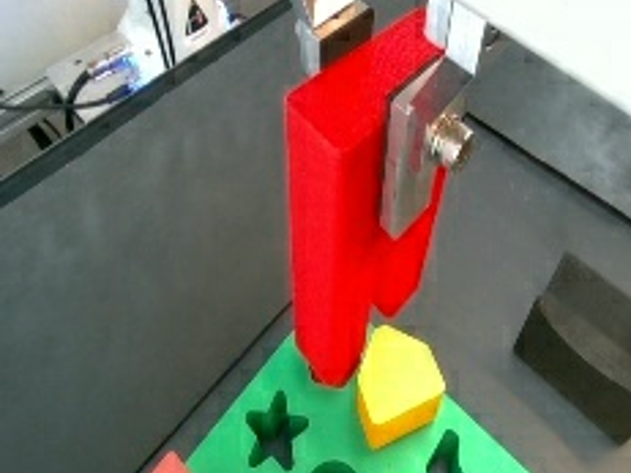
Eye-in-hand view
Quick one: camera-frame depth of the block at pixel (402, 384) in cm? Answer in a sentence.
The camera is 33.7 cm from the block at pixel (402, 384).

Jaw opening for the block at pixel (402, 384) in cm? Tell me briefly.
6.6 cm, roughly.

